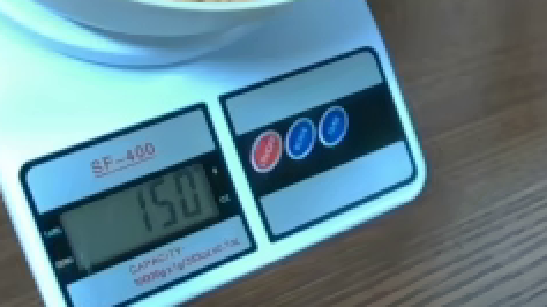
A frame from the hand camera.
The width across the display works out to 2.0 centimetres.
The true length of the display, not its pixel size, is 5.1 centimetres.
